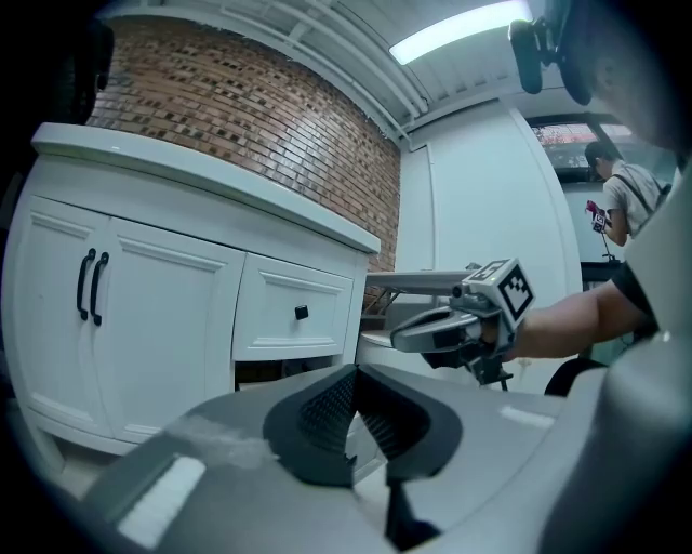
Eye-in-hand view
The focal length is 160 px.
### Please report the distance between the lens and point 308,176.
around 86.5 centimetres

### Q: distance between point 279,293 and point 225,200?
around 22.4 centimetres

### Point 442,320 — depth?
around 18.0 centimetres

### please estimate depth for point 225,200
around 26.0 centimetres

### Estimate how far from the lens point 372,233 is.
around 121.5 centimetres

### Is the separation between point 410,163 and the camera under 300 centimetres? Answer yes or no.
yes

